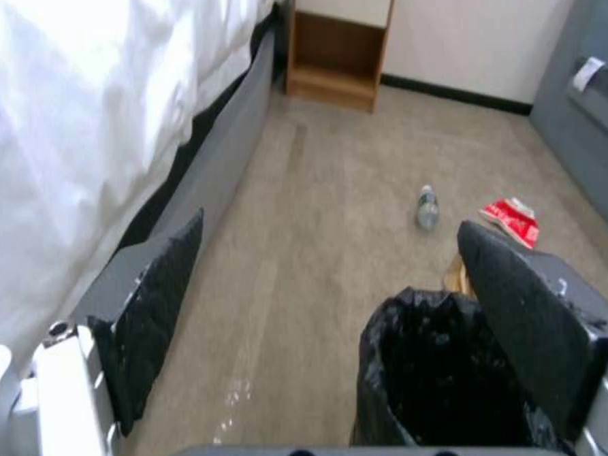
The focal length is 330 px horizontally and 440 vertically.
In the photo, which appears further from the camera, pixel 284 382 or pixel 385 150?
pixel 385 150

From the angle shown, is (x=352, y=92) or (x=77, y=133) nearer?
(x=77, y=133)

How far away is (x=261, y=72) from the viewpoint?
1095mm

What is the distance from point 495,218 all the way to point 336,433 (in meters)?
0.766

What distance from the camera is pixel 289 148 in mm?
1178

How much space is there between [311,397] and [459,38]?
4.964ft

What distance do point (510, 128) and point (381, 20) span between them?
2.517ft

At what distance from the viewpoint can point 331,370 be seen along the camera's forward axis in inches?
25.64

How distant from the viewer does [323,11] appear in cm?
129.6

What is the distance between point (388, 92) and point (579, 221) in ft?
2.886

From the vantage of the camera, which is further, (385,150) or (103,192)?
(385,150)

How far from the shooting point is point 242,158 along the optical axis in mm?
984

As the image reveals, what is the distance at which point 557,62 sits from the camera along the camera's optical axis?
1495 mm

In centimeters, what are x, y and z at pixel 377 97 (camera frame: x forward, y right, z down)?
(158.5, 34.9, -46.5)

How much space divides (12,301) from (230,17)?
458 millimetres

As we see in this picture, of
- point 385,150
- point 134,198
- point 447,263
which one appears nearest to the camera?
point 134,198

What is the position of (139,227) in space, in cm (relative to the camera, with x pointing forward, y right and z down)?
(52.2, -25.8, -0.1)

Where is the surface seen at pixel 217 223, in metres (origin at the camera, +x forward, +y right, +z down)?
(0.861, -0.223, -0.009)

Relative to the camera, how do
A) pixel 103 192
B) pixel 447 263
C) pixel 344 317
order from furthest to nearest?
pixel 447 263 → pixel 344 317 → pixel 103 192

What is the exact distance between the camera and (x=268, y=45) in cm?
125.2

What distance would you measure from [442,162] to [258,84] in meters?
0.717

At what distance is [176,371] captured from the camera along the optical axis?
61.0cm

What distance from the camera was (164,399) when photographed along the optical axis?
0.575 meters
